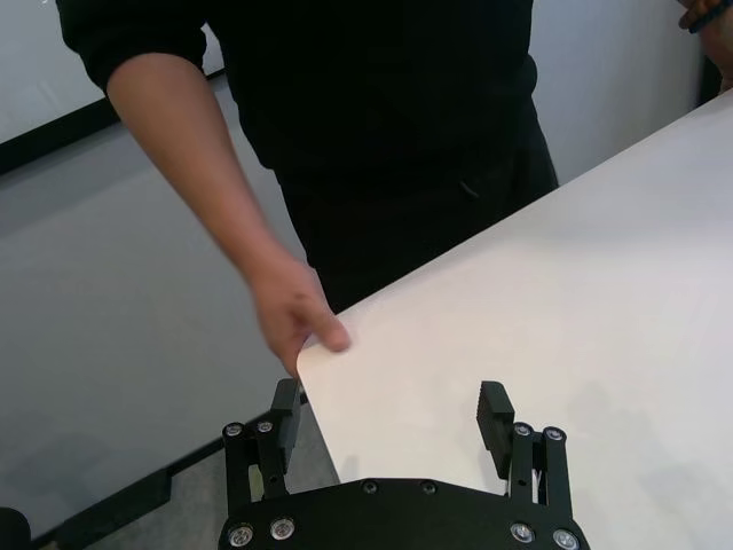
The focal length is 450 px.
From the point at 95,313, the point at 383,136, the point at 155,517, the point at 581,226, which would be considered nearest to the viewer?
the point at 581,226

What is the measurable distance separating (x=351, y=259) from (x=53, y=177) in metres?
0.890

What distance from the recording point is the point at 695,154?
1.345 feet

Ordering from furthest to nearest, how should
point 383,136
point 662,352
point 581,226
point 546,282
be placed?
point 383,136, point 581,226, point 546,282, point 662,352

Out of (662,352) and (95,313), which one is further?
(95,313)

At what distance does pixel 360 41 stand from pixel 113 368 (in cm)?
123.4

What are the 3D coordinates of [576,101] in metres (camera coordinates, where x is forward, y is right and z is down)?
(1.376, 0.665, -0.550)

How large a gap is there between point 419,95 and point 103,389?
4.240 ft

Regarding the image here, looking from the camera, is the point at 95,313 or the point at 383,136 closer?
the point at 383,136

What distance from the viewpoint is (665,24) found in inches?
53.61

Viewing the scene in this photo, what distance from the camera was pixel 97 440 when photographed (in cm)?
137.3

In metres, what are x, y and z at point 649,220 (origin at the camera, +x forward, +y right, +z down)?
(0.348, 0.226, -0.046)

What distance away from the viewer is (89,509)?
1.455 m

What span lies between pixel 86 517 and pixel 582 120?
2026 mm

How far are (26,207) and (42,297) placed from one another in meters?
0.236

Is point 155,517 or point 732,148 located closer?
point 732,148

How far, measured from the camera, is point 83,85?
100.5 centimetres

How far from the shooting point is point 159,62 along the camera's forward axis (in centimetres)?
39.0

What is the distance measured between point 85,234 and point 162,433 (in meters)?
0.689

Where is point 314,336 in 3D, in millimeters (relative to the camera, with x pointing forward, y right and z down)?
(397, -41, 50)

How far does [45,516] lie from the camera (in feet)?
4.671

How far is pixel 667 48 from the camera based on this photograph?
54.99 inches

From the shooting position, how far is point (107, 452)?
140.0cm
